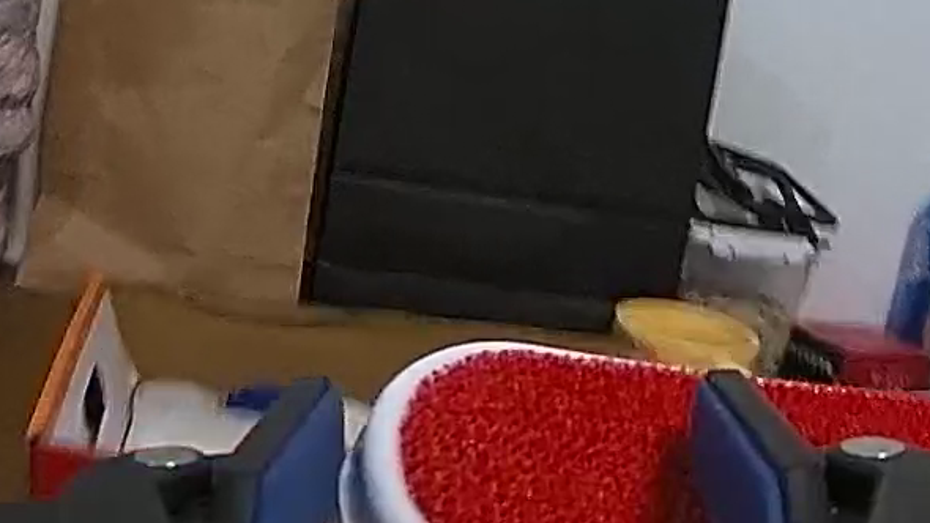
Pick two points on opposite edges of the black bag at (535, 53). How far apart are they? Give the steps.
Actual span ≈ 25.4 cm
Edge pixels: (351, 22), (715, 84)
Span in the image = √((715 − 351)² + (84 − 22)²) = 369 px
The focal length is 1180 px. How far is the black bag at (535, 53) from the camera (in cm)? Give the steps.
Depth = focal length × actual span / span in the image = 1180 × 25.4 / 369 = 81.2 cm
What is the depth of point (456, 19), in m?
0.79
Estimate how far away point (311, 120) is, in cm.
81.3
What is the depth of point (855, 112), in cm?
96.4
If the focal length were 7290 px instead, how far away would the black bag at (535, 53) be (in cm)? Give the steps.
Depth = focal length × actual span / span in the image = 7290 × 25.4 / 369 = 501.8 cm
